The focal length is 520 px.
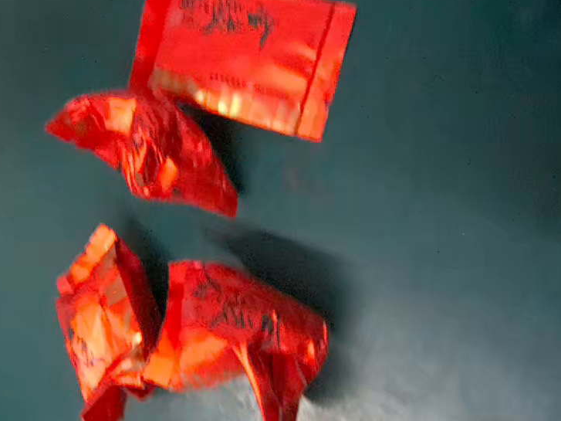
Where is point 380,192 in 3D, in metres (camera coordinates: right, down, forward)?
(0.039, -0.007, 0.221)

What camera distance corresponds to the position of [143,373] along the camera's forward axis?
0.742 ft

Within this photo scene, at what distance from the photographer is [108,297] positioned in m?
0.241

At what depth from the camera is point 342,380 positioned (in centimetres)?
22.3

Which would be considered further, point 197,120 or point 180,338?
point 197,120

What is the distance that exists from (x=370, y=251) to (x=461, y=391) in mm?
58

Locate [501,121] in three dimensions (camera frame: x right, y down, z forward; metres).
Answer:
(0.080, -0.031, 0.204)

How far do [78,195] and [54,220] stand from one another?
24 mm

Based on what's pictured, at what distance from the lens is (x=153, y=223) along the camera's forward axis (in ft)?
0.882

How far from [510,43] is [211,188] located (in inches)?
4.96

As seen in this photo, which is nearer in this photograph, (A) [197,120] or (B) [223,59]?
(B) [223,59]

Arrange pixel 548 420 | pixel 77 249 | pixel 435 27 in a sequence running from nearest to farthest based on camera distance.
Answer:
pixel 548 420 < pixel 435 27 < pixel 77 249

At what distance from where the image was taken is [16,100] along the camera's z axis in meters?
0.322

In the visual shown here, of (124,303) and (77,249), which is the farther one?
(77,249)

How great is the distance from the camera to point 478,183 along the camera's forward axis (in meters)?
0.206

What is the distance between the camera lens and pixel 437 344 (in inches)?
8.21

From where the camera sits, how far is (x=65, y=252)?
0.967 feet

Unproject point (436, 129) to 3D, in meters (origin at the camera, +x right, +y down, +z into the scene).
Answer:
(0.059, -0.030, 0.214)

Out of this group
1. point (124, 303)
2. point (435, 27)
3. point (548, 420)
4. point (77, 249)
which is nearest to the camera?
point (548, 420)

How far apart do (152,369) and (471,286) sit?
0.427 ft

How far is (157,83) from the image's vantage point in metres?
0.240

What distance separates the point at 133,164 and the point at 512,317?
153mm

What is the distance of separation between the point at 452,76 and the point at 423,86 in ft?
0.036
